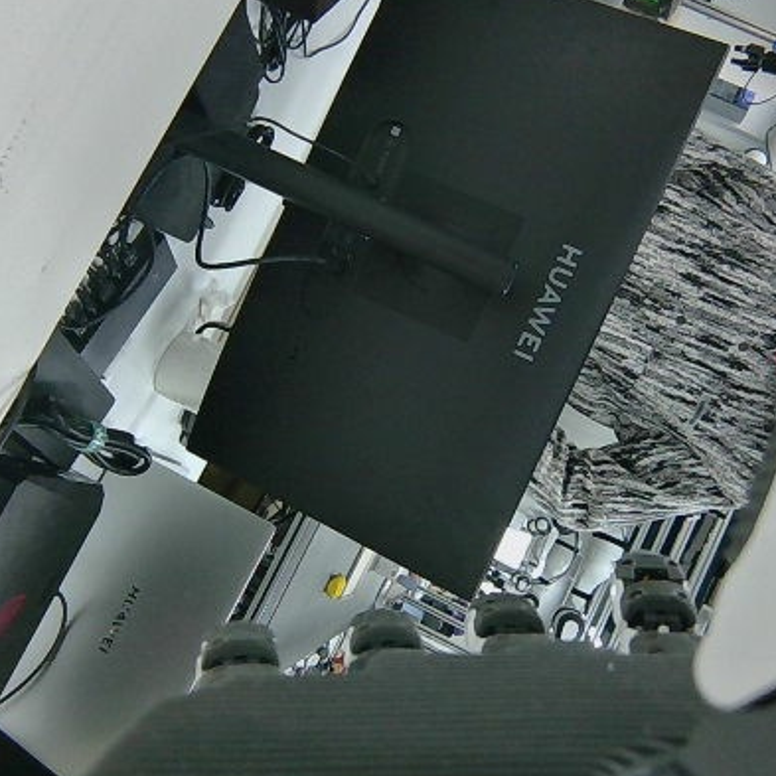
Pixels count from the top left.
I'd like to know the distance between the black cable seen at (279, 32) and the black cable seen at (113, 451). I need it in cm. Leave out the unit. 42.8
